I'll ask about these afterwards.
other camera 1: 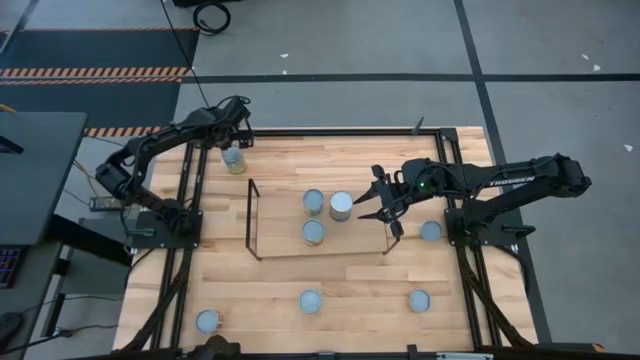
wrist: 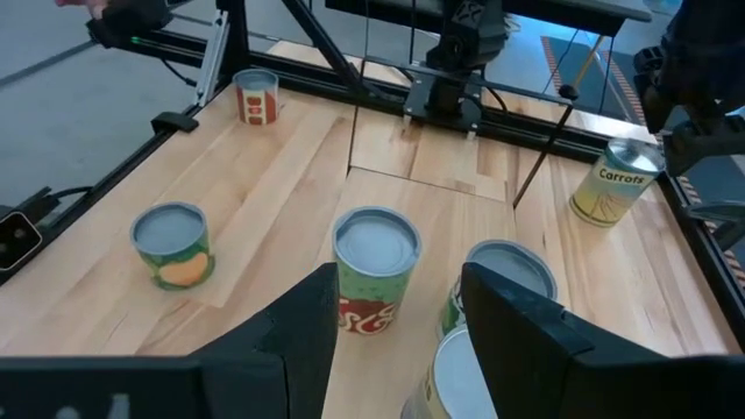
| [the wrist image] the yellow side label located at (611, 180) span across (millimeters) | 65 |
